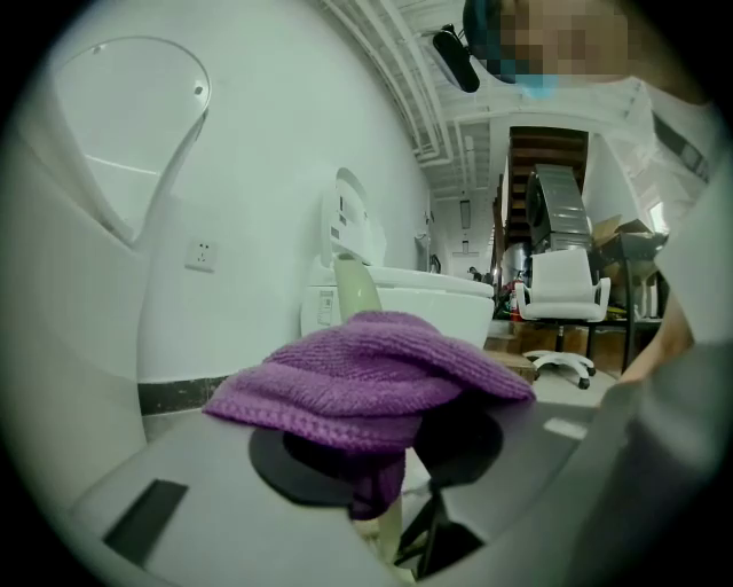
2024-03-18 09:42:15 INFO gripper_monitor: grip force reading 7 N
Prompt: I'm trying to figure out if the cloth at (367, 378) or the spot at pixel (310, 187) is closer to the camera. Which?
Response: cloth at (367, 378)

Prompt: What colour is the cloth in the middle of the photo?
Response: The cloth is purple.

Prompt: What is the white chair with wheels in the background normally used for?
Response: Sitting on

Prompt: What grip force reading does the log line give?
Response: The log line gives a grip force reading of 7 N.

Prompt: Checking: how far is the spot at pixel (326, 259) from my camera right now? I need it in cm. Just the number.
Response: 57.5

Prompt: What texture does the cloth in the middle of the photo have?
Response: Ribbed and fuzzy

Prompt: Estimate how far the spot at pixel (455, 212) lies from the cloth at (367, 378) in the physical scene. I need it in cm. Just the number.
Response: 437.2

Prompt: nearer the camera? the spot at pixel (341, 219) or the spot at pixel (387, 303)
Response: spot at pixel (387, 303)

